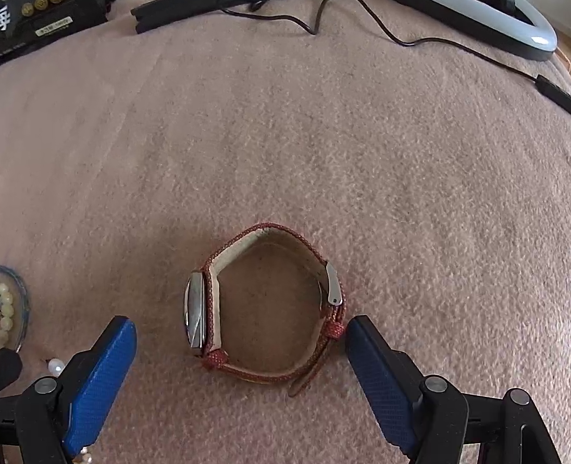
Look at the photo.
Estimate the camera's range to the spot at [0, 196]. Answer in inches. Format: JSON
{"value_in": 5.8}
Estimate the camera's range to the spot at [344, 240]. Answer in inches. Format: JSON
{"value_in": 5.3}
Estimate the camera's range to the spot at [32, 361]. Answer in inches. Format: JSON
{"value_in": 4.3}
